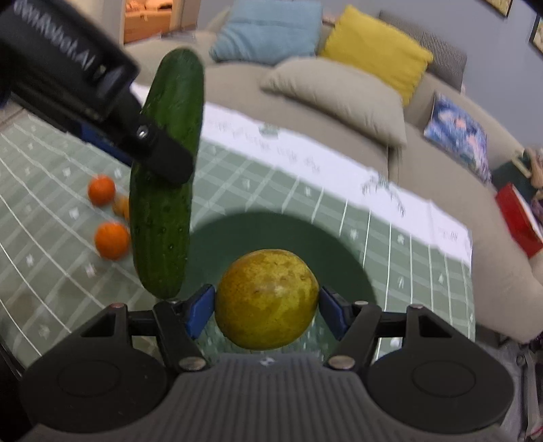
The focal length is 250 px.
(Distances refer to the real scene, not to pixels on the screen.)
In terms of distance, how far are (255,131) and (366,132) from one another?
12.63 inches

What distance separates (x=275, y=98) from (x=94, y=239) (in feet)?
1.98

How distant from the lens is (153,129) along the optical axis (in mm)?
92

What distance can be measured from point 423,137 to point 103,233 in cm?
100.9

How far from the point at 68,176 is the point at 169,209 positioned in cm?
36.3

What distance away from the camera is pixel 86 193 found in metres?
0.32

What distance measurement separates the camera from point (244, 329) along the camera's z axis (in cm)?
11.5

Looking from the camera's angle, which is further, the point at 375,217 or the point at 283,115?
the point at 283,115

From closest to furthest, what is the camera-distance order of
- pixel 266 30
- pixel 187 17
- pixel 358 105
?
pixel 358 105
pixel 266 30
pixel 187 17

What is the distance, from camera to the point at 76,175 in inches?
13.27

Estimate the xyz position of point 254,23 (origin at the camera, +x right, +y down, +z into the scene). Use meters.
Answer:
(-0.063, -0.884, 0.826)

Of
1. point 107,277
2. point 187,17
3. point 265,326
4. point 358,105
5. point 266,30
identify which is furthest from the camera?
point 187,17

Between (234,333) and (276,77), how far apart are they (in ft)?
2.40

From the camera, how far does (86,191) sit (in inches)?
12.74

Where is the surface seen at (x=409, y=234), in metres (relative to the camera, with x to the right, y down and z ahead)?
(0.268, 0.008, 0.432)

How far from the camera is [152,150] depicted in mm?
96

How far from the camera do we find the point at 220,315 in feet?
0.40

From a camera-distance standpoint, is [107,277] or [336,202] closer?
[107,277]

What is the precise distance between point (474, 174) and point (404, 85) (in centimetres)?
45.6

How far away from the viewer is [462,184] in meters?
0.65

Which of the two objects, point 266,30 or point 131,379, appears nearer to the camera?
point 131,379

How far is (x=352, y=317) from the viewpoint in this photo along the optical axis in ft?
0.31

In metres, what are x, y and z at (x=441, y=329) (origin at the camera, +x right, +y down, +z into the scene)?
(0.057, 0.033, 0.065)
